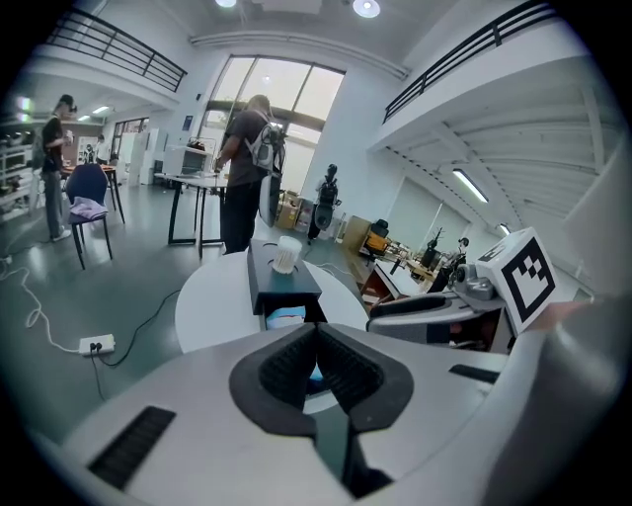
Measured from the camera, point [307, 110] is 3.082 metres away.
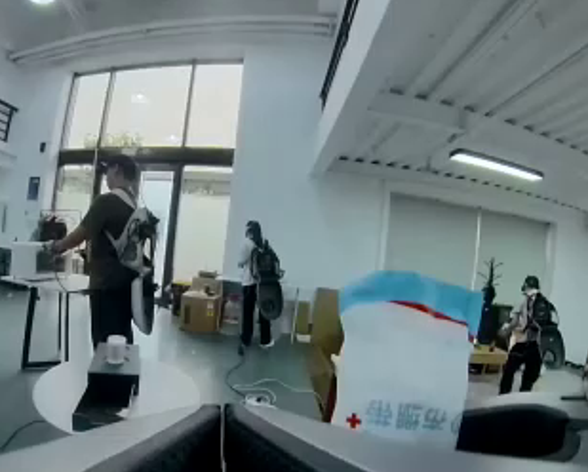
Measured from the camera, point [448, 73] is 2.136 metres away.
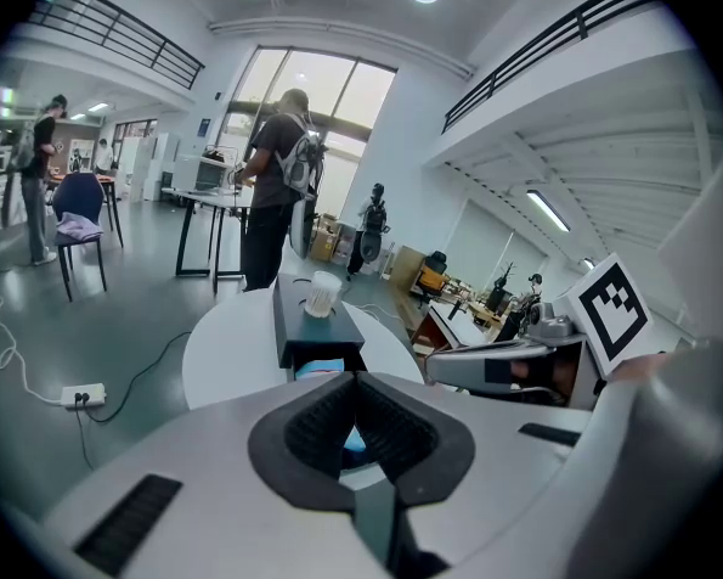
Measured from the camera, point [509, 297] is 4.291 metres away.
